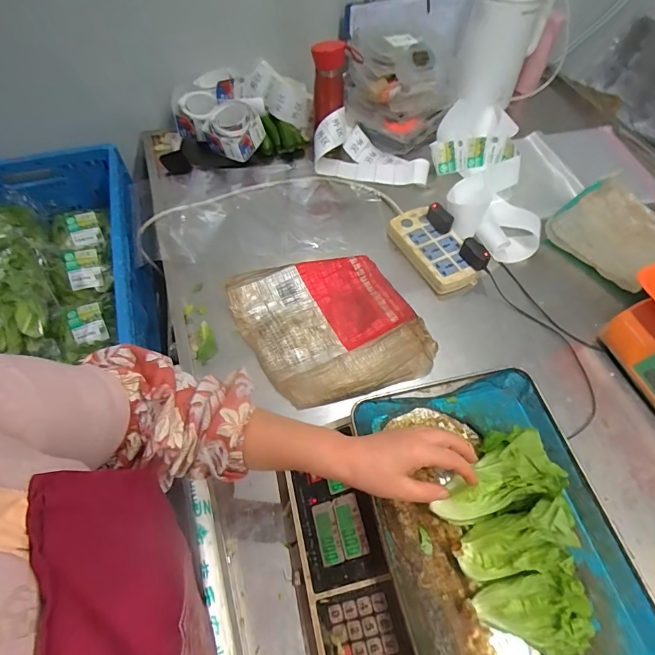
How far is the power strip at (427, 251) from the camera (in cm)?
75.4
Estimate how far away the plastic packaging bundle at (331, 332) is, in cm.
67.5
